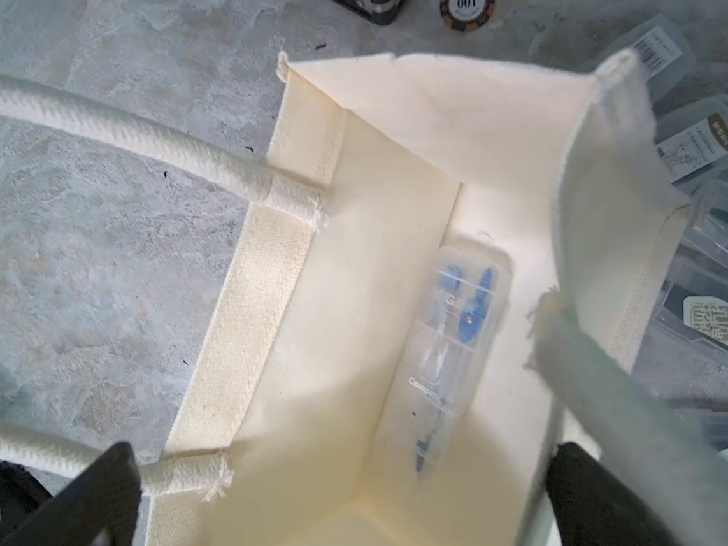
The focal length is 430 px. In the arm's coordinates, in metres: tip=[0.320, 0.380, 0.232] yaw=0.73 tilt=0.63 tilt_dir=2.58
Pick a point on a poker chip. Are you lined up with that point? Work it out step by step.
Poker chip: pixel (465, 6)
Spot straight below the gripper: (388, 355)
Error right in the image ≈ 0.058 m
Error up in the image ≈ 0.237 m
Image right, in the arm's axes = (cos(yaw), sin(yaw)) = (cos(0.73), sin(0.73)) = (0.745, 0.667)
Image up, in the arm's axes = (-sin(yaw), cos(yaw)) = (-0.667, 0.745)
Move = error right · image right + error up · image up = 0.058 · (0.745, 0.667) + 0.237 · (-0.667, 0.745) = (-0.115, 0.215) m
Goal = tip + move = (0.320, 0.380) + (-0.115, 0.215) = (0.205, 0.595) m
Distance to move = √((-0.115)² + 0.215²) = 0.244 m
Lined up (within 0.02 m)? 0.244 ≥ 0.02, so no
